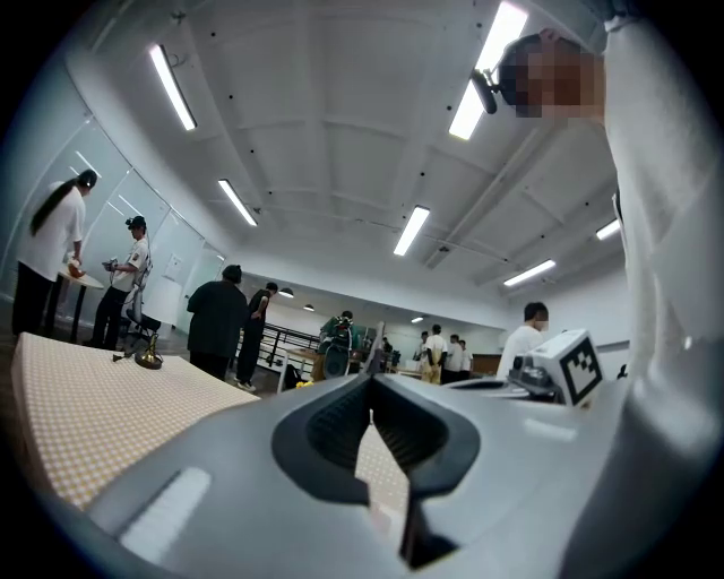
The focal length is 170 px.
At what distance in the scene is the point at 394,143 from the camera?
195.9cm

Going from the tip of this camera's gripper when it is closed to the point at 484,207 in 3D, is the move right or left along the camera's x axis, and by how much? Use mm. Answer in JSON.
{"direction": "right", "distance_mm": 1932}

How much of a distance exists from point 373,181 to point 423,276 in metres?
2.59

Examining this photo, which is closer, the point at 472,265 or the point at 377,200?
the point at 377,200

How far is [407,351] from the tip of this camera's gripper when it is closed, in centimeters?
508.9

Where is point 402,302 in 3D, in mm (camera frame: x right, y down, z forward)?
(898, 340, 4039)

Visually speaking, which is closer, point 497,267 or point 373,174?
point 373,174

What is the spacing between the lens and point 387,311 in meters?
4.93

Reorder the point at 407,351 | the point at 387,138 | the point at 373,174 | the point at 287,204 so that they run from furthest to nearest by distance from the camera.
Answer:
the point at 407,351, the point at 287,204, the point at 373,174, the point at 387,138

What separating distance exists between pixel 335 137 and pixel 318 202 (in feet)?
5.05

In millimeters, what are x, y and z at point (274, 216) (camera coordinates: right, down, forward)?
(-2202, -1754, 3684)

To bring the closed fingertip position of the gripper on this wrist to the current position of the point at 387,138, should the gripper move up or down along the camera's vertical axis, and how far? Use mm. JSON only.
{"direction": "up", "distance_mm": 2148}

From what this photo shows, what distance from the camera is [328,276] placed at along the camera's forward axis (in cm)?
404.8

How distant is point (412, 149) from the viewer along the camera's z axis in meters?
1.88

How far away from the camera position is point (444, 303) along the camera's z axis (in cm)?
410.6

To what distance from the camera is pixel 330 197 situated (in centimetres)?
314.6

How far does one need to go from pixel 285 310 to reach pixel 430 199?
474.8 centimetres

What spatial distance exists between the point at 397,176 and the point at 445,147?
0.83 meters

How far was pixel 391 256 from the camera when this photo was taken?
4312 millimetres

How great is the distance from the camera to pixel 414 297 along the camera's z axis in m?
4.09

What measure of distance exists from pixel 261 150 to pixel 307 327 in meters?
4.39

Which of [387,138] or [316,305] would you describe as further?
[316,305]

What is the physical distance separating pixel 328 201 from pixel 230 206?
2.51 m

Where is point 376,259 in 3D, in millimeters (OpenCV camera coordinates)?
(284, -733, 4255)

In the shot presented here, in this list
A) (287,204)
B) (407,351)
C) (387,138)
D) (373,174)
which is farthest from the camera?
(407,351)

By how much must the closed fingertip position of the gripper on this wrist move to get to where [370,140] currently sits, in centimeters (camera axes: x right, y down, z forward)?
(7.2, -217.6, 188.3)

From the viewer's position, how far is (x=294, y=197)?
3.30 metres
